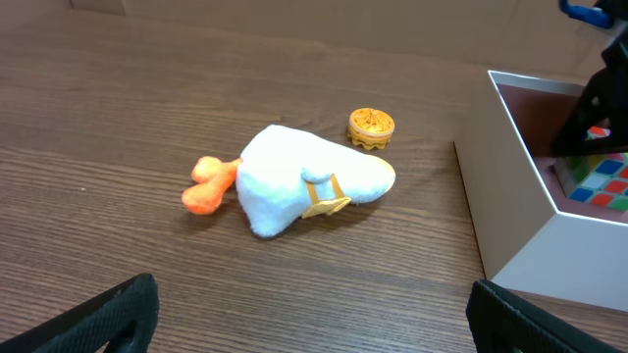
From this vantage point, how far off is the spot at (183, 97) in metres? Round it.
0.41

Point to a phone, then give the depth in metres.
can't see any phone

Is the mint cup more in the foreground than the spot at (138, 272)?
mint cup not visible

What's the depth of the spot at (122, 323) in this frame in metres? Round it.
0.08

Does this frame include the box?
yes

